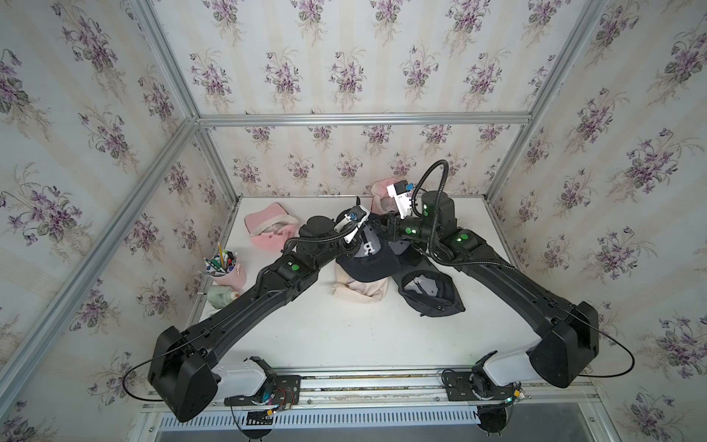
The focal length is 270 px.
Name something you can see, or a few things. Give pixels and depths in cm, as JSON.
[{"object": "pink cap", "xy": [270, 228], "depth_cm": 111.5}, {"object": "pink pen holder cup", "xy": [224, 268], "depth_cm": 90.5}]
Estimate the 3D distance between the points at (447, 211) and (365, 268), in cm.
35.5
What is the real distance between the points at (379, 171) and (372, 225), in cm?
51.3
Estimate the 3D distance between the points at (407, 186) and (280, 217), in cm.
64.4
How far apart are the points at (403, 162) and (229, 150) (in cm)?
72.4
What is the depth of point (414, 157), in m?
1.153
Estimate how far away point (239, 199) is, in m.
1.257
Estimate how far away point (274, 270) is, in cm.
54.1
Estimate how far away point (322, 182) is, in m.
1.225
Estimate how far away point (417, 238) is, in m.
0.646
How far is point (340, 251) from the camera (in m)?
0.633
